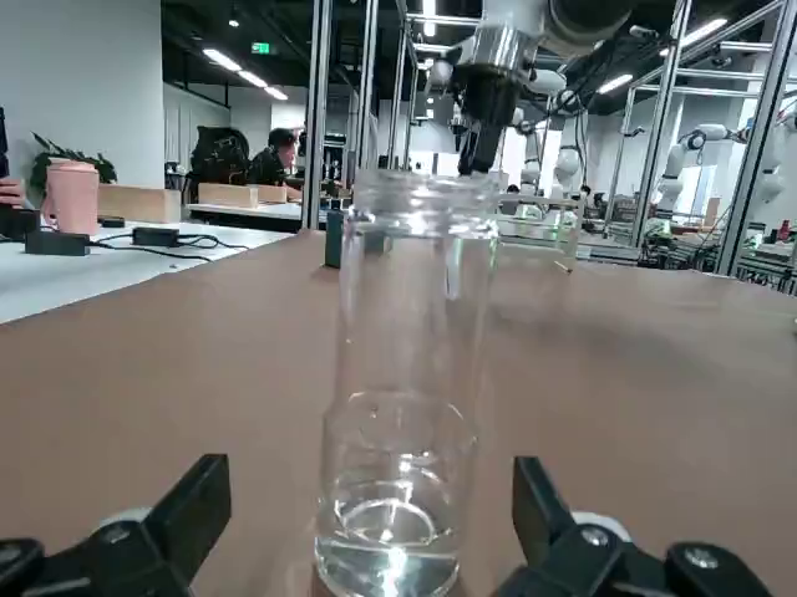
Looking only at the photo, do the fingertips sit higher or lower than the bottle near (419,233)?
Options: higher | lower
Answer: lower
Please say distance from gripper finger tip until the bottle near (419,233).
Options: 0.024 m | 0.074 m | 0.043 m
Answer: 0.074 m
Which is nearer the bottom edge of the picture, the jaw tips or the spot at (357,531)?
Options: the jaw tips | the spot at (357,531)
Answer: the spot at (357,531)
